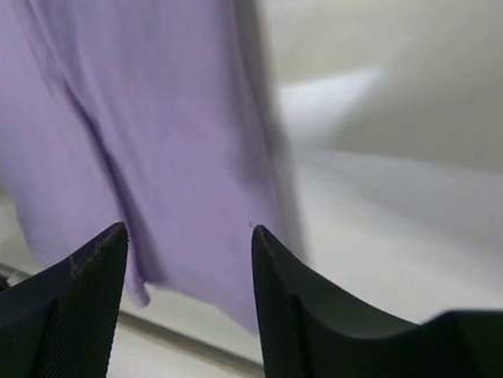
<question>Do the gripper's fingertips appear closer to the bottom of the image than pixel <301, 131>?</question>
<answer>Yes</answer>
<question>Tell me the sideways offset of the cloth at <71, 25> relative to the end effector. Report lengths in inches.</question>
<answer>Left by 2.1 in</answer>
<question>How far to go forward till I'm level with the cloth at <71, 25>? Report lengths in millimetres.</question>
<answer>~92 mm</answer>
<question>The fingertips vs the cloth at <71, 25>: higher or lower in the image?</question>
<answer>Lower</answer>
